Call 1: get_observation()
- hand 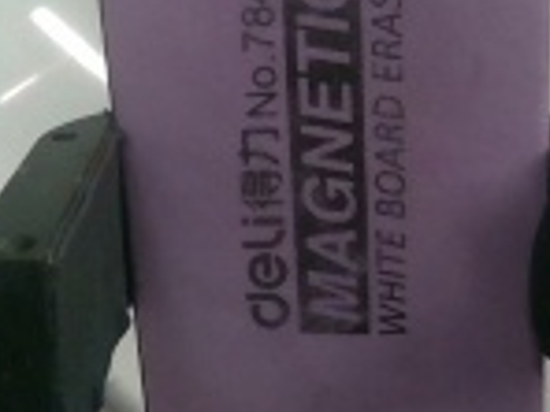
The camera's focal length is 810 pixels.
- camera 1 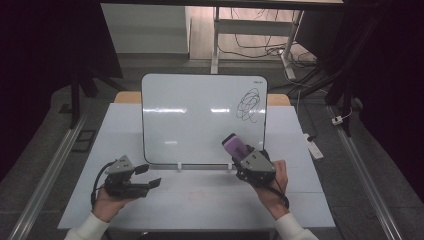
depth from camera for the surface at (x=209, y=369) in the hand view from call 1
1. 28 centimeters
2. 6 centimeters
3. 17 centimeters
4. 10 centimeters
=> 4.
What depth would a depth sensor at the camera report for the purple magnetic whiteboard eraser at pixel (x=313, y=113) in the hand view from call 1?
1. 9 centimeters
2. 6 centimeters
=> 1.
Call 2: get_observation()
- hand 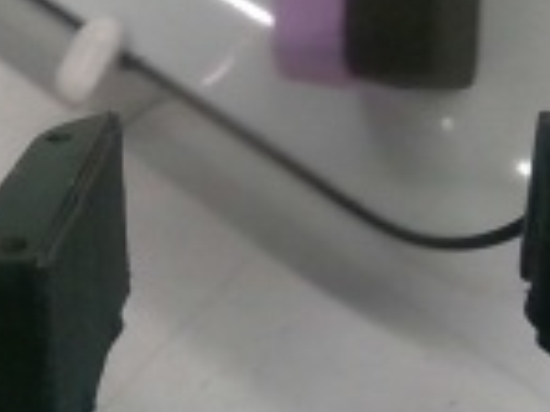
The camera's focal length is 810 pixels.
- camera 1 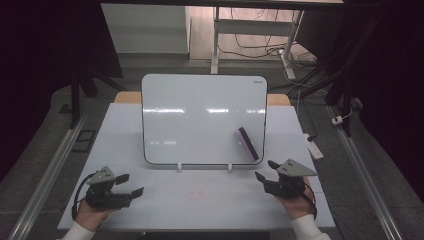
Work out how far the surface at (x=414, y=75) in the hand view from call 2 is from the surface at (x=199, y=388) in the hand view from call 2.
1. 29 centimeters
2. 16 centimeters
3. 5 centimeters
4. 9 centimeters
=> 4.
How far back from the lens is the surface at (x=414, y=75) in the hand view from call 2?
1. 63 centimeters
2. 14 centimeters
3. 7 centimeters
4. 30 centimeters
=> 2.
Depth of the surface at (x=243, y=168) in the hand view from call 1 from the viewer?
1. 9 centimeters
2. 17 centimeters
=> 1.
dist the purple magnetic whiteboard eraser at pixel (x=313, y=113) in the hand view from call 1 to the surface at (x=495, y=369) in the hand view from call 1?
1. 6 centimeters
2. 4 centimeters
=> 2.
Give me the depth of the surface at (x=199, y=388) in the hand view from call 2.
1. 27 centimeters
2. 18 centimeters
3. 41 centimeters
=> 2.
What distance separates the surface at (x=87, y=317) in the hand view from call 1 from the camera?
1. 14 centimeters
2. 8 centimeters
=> 2.
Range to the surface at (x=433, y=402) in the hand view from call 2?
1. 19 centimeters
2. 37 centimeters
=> 1.
